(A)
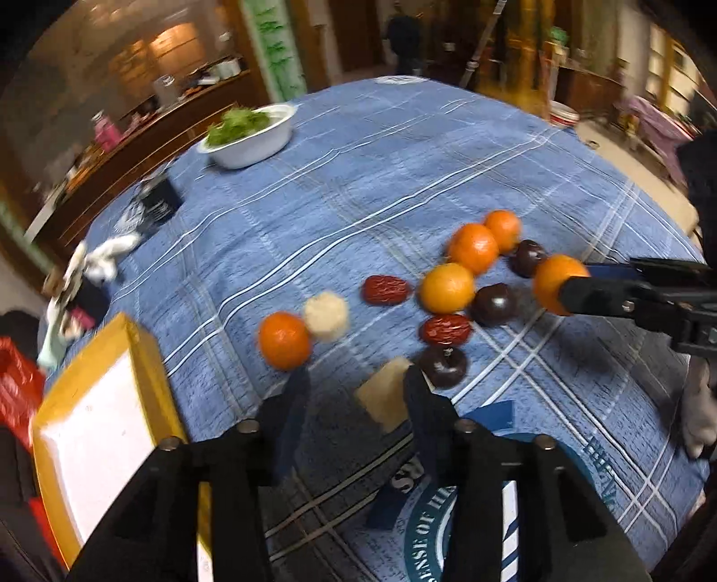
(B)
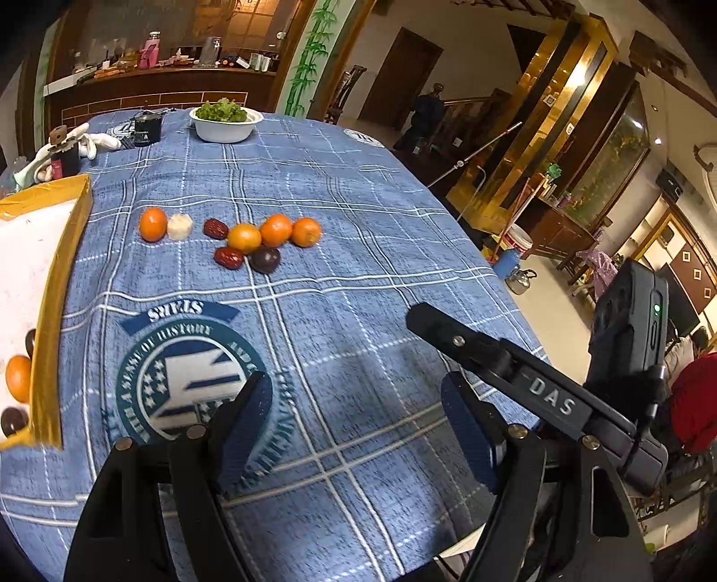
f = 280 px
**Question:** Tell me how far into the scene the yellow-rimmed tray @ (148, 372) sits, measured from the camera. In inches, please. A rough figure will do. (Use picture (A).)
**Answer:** 6 in

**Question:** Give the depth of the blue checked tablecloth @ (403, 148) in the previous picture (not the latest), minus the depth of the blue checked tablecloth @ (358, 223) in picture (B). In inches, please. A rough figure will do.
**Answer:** -3 in

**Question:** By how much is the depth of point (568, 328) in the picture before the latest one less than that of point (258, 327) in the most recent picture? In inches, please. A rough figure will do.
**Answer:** 3 in

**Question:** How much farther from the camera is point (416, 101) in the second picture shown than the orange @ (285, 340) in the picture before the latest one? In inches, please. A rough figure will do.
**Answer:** 94 in

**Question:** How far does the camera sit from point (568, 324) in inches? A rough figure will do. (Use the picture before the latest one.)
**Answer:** 6 in

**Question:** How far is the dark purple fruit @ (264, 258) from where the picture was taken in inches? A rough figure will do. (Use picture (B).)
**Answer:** 10 in

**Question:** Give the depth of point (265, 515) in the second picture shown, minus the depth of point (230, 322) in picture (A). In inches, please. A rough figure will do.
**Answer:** -3 in

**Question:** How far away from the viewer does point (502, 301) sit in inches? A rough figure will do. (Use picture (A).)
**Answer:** 6 in

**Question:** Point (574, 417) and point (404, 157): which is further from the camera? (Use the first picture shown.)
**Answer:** point (404, 157)

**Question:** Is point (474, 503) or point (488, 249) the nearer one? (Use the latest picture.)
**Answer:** point (474, 503)

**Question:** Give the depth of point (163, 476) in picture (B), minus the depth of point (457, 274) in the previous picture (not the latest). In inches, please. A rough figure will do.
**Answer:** -4 in

